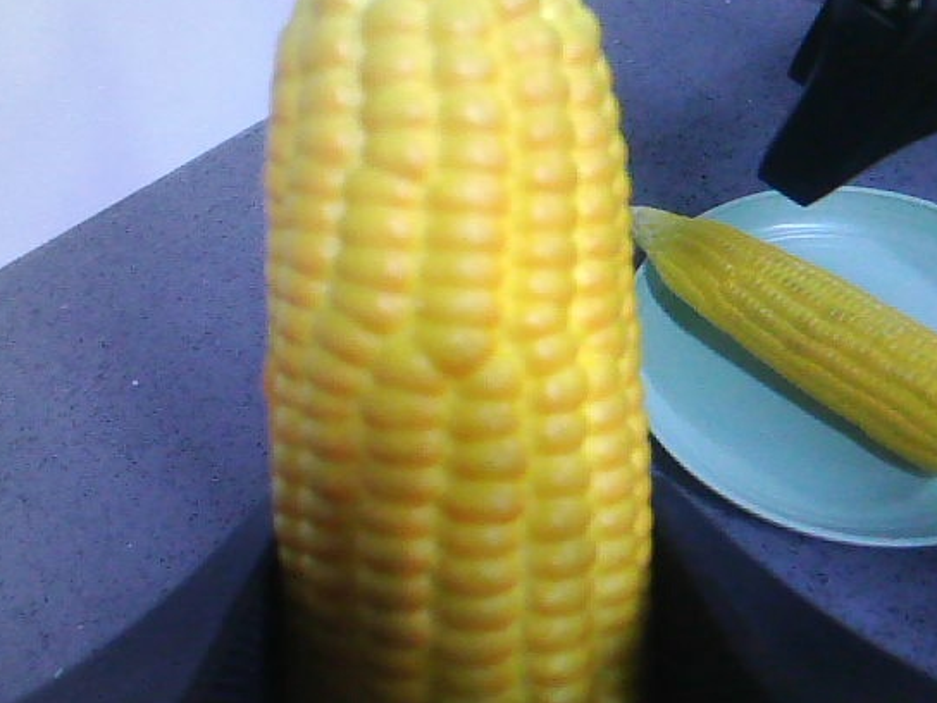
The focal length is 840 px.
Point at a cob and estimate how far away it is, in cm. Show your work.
Position in the image: (925, 397)
Opposite edges: (785, 376), (844, 279)
Size in pixels = √((844 - 785)² + (376 - 279)²) = 114 px
Actual size ≈ 4.8 cm
Depth = focal length × actual size / size in pixels = 840 × 4.8 / 114 = 35.4 cm
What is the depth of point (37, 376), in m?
0.48
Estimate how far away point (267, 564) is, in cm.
9.5
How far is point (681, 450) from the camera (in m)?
0.36
